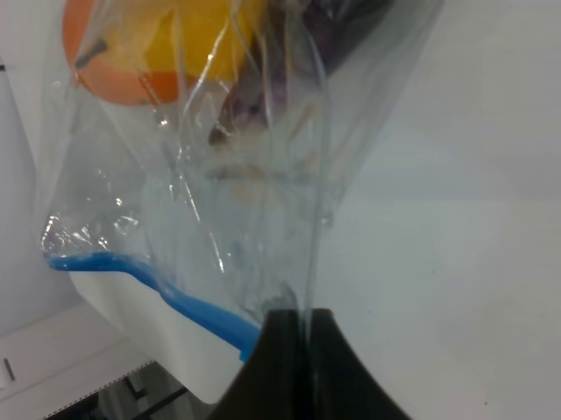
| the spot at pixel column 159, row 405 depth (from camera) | 1.23 m. |
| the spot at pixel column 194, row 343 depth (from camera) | 0.46 m. |
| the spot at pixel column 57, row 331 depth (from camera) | 1.16 m. |
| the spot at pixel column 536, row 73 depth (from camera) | 0.17 m. |
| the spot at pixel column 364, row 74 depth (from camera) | 0.22 m. |
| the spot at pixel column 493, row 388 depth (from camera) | 0.22 m. |
